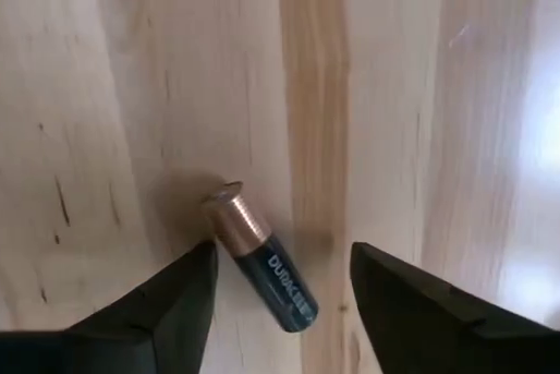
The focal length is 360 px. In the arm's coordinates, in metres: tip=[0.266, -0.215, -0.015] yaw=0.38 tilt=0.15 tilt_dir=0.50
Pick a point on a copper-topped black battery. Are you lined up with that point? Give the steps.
Copper-topped black battery: pixel (260, 262)
Going straight down, the gripper lands at: (287, 258)
Offset right in the image ≈ -0.012 m
Offset up in the image ≈ 0.008 m
Image right, in the arm's axes = (cos(yaw), sin(yaw)) = (cos(0.38), sin(0.38)) = (0.929, 0.371)
Image up, in the arm's axes = (-sin(yaw), cos(yaw)) = (-0.371, 0.929)
Move = offset right * image right + offset up * image up = -0.012 * (0.929, 0.371) + 0.008 * (-0.371, 0.929) = (-0.014, 0.003) m
New position = tip + move = (0.266, -0.215) + (-0.014, 0.003) = (0.252, -0.212) m
Distance to move = sqrt((-0.014)^2 + 0.003^2) = 0.014 m
Lined up (within 0.02 m)? 0.014 < 0.02, so yes
